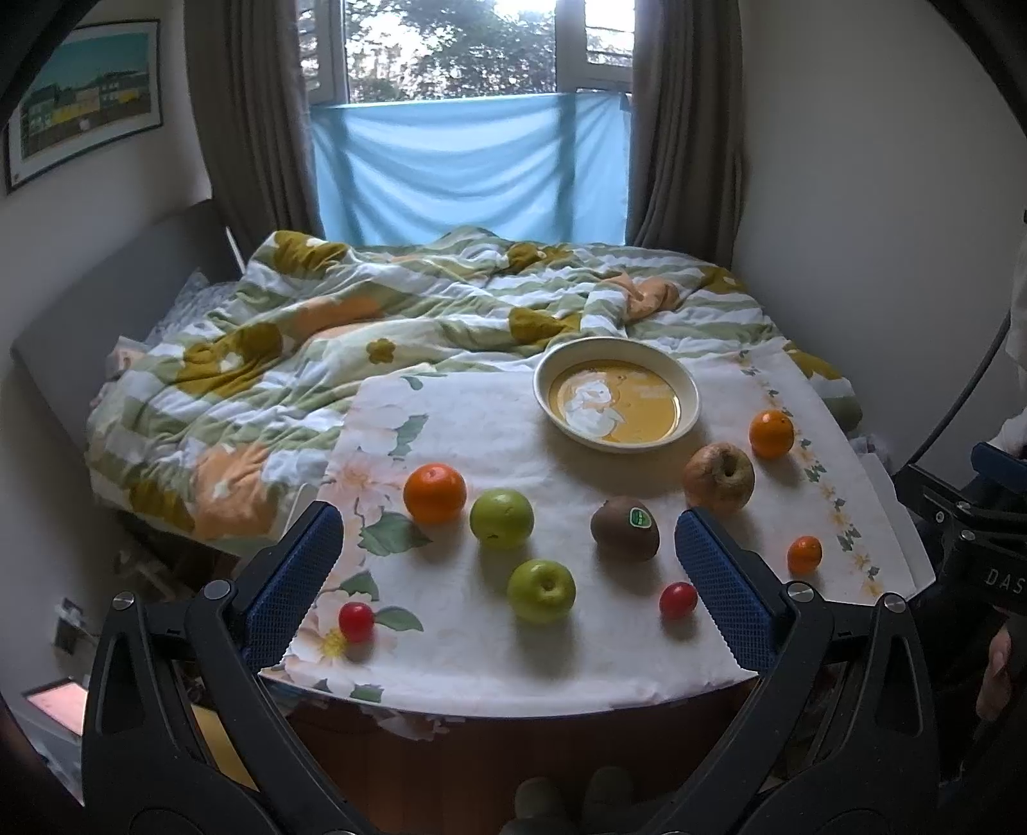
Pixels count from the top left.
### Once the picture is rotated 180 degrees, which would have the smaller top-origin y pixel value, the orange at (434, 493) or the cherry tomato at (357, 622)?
The cherry tomato.

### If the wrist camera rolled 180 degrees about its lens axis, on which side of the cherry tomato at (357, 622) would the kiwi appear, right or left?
Left.

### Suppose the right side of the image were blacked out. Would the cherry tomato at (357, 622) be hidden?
No.

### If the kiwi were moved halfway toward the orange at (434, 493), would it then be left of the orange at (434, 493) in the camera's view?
No.

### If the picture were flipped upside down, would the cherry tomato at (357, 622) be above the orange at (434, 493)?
Yes.

